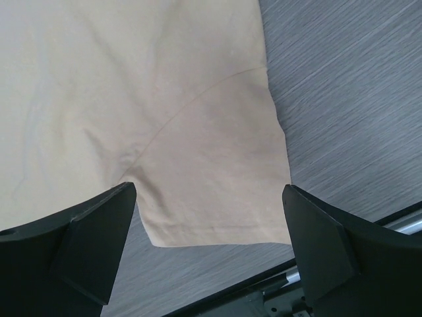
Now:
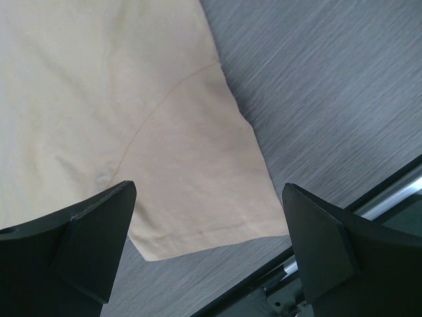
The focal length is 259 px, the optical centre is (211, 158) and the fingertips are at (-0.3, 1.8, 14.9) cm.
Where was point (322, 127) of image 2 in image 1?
[353, 147]
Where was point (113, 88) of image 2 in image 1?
[155, 73]
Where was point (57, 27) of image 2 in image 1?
[112, 4]
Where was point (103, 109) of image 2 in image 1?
[141, 91]
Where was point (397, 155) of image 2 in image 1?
[420, 187]
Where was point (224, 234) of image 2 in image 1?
[235, 233]
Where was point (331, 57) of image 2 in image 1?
[377, 81]
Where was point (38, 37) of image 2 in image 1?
[91, 10]
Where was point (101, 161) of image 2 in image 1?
[129, 142]
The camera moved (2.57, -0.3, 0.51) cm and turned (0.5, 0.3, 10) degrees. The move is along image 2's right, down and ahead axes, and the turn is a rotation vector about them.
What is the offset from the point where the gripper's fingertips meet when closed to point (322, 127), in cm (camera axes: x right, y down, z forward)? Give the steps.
In image 1: (353, 147)
Lens distortion: small
Without the rotation = (353, 147) rotated by (-0.5, -0.3, -10) degrees = (347, 125)
Disparity in x = 347 − 322 = 25 px
Pixels from centre = 347 − 211 = 136 px
Depth = (focal length × move right − pixels from centre × move ahead) / disparity = (259 × 2.57 − 136 × 0.51) / 25 = (665.63 − 69.36) / 25 = 596.27 / 25 = 23.9 cm
Right of the camera = (x − centre x) × depth / focal length = (322 − 211) × 23.9 / 259 = 10.2 cm
Down from the camera = (y − centre y) × depth / focal length = (127 − 158) × 23.9 / 259 = -2.9 cm
Offset = (right, down, depth) − fingertips = (10.2, -2.9, 23.9) − (-0.3, 1.8, 14.9) = (10.5, -4.7, 9.0) cm
Would the fingertips close on that exact spot? no
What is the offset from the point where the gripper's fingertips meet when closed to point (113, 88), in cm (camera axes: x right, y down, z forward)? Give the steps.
In image 1: (155, 73)
Lens distortion: small
Without the rotation = (155, 73) rotated by (-0.5, -0.3, -10) degrees = (140, 86)
Disparity in x = 140 − 113 = 27 px
Pixels from centre = 140 − 211 = -71 px
Depth = (focal length × move right − pixels from centre × move ahead) / disparity = (259 × 2.57 − (-71) × 0.51) / 27 = (665.63 − (-36.21)) / 27 = 701.84 / 27 = 26.0 cm
Right of the camera ≈ -10.0 cm
Down from the camera ≈ -7.0 cm
Offset = (right, down, depth) − fingertips = (-10.0, -7.0, 26.0) − (-0.3, 1.8, 14.9) = (-9.7, -8.8, 11.1) cm
Would the fingertips close on that exact spot? no
